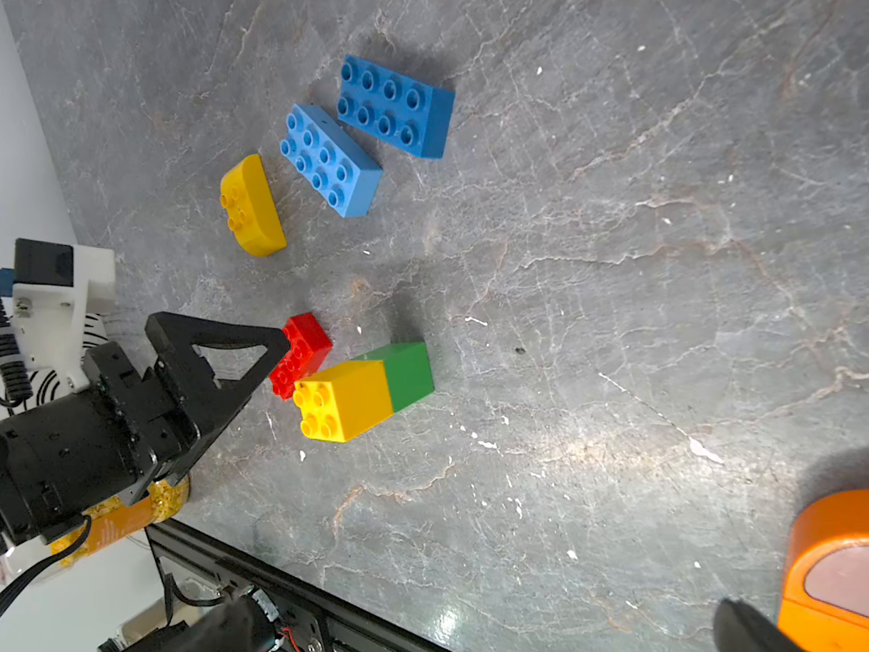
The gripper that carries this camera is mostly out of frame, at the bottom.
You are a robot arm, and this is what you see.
<question>What's the depth of the blue brick at pixel (395, 108) in this frame? Answer in a sentence.</question>
<answer>From the look of it, the blue brick at pixel (395, 108) is 251 millimetres from the camera.</answer>
<question>up/down in my cam frame to face the blue brick at pixel (395, 108)
Answer in a sentence.</question>
<answer>To be aimed dead at the blue brick at pixel (395, 108), I should move in my camera view up.</answer>
<question>how far left-right is the blue brick at pixel (395, 108) relative to the hand
Answer in a sentence.</question>
<answer>In the left-right direction, the blue brick at pixel (395, 108) is displaced from the claw by 49 millimetres to the left.</answer>
